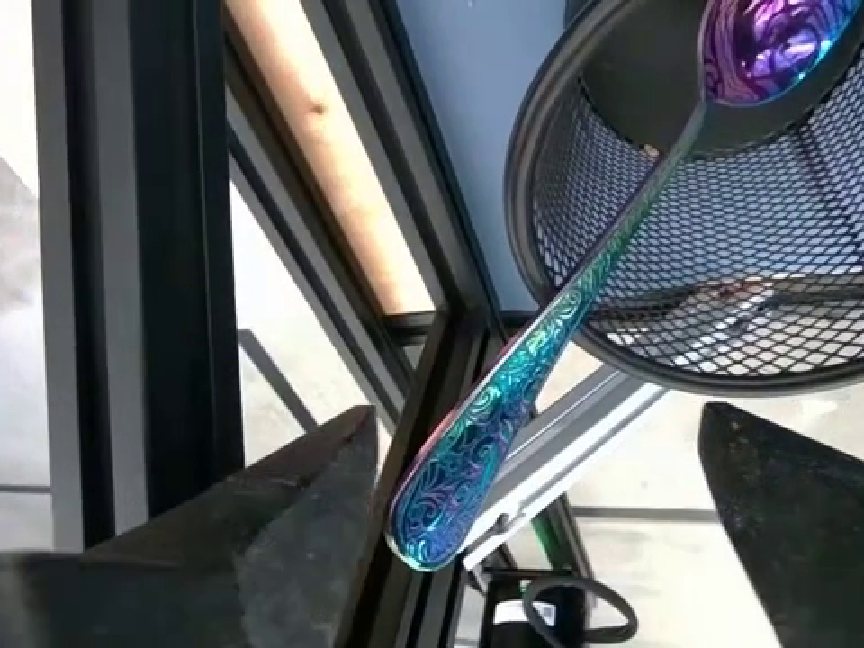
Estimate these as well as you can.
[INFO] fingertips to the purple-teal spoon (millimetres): 116
